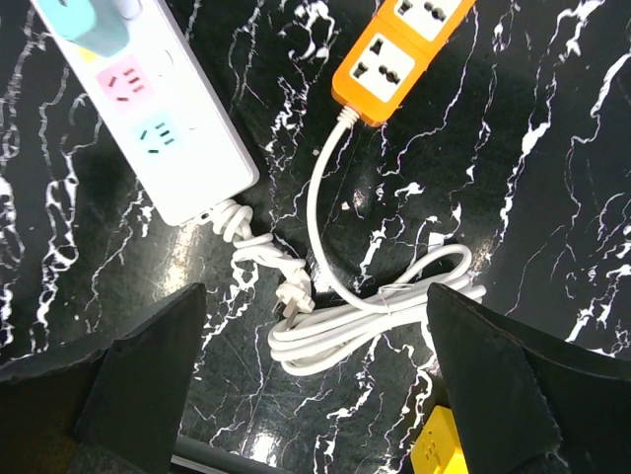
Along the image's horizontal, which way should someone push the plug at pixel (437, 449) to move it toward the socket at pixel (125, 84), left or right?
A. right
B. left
B
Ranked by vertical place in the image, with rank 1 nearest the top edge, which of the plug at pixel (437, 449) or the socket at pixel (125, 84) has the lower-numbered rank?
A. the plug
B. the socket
B
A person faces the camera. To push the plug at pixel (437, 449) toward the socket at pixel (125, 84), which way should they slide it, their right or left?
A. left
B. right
B
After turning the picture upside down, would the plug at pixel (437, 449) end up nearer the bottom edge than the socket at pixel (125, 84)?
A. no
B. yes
A
